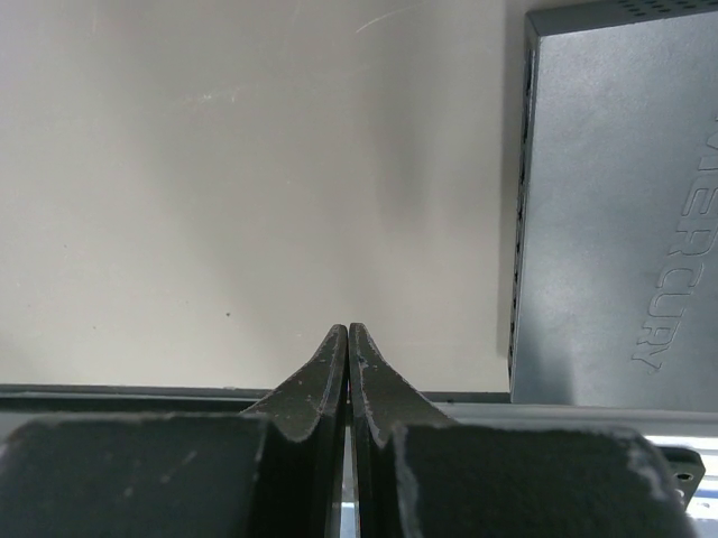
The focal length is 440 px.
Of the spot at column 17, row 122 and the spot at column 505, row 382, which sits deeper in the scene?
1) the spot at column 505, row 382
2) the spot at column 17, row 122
1
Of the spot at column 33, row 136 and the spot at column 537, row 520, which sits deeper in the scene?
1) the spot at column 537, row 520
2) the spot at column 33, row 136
2
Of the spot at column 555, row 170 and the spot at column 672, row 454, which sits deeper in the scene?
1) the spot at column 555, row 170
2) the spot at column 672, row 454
2
